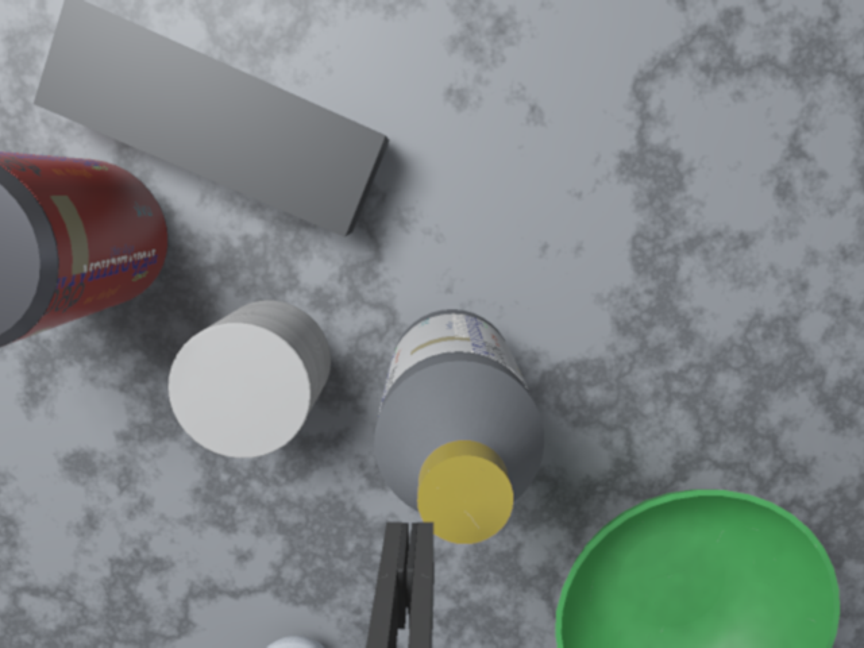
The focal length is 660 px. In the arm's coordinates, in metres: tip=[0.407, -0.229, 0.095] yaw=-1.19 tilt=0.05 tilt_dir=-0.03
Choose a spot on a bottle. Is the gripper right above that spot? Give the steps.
Bottle: at (458, 425)
Going straight down, the gripper lands at: (416, 453)
Gap right in the image ≈ 0.014 m
Gap up in the image ≈ 0.009 m
Image right, in the arm's axes = (cos(yaw), sin(yaw)) = (cos(-1.19), sin(-1.19)) = (0.372, -0.928)
Image up, in the arm's axes = (-sin(yaw), cos(yaw)) = (0.928, 0.372)
Move = gap right × image right + gap up × image up = 0.014 × (0.372, -0.928) + 0.009 × (0.928, 0.372) = (0.014, -0.010) m
Goal = tip + move = (0.407, -0.229) + (0.014, -0.010) = (0.421, -0.239) m
Length of the move = √(0.014² + (-0.010)²) = 0.017 m
Lined up (within 0.02 m)? 0.017 < 0.02, so yes
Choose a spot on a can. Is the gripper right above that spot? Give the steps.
Can: at (8, 243)
Going straight down, the gripper lands at: (416, 453)
Gap right in the image ≈ -0.143 m
Gap up in the image ≈ 0.071 m
Image right, in the arm's axes = (cos(yaw), sin(yaw)) = (cos(-1.19), sin(-1.19)) = (0.372, -0.928)
Image up, in the arm's axes = (-sin(yaw), cos(yaw)) = (0.928, 0.372)
Move = gap right × image right + gap up × image up = -0.143 × (0.372, -0.928) + 0.071 × (0.928, 0.372) = (0.013, 0.159) m
Goal = tip + move = (0.407, -0.229) + (0.013, 0.159) = (0.420, -0.070) m
Length of the move = √(0.013² + 0.159²) = 0.160 m
Lined up (within 0.02 m)? 0.160 ≥ 0.02, so no
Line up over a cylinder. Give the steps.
Cylinder: at (250, 378)
Going straight down, the gripper lands at: (416, 453)
Gap right in the image ≈ -0.076 m
Gap up in the image ≈ 0.007 m
Image right, in the arm's axes = (cos(yaw), sin(yaw)) = (cos(-1.19), sin(-1.19)) = (0.372, -0.928)
Image up, in the arm's axes = (-sin(yaw), cos(yaw)) = (0.928, 0.372)
Move = gap right × image right + gap up × image up = -0.076 × (0.372, -0.928) + 0.007 × (0.928, 0.372) = (-0.022, 0.073) m
Goal = tip + move = (0.407, -0.229) + (-0.022, 0.073) = (0.385, -0.156) m
Length of the move = √((-0.022)² + 0.073²) = 0.076 m
Lined up to begin with (within 0.02 m)? 0.076 ≥ 0.02, so no
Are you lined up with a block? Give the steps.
Block: at (208, 118)
Going straight down, the gripper lands at: (416, 453)
Gap right in the image ≈ -0.095 m
Gap up in the image ≈ 0.121 m
Image right, in the arm's axes = (cos(yaw), sin(yaw)) = (cos(-1.19), sin(-1.19)) = (0.372, -0.928)
Image up, in the arm's axes = (-sin(yaw), cos(yaw)) = (0.928, 0.372)
Move = gap right × image right + gap up × image up = -0.095 × (0.372, -0.928) + 0.121 × (0.928, 0.372) = (0.077, 0.133) m
Goal = tip + move = (0.407, -0.229) + (0.077, 0.133) = (0.484, -0.096) m
Length of the move = √(0.077² + 0.133²) = 0.154 m
Lined up (within 0.02 m)? 0.154 ≥ 0.02, so no
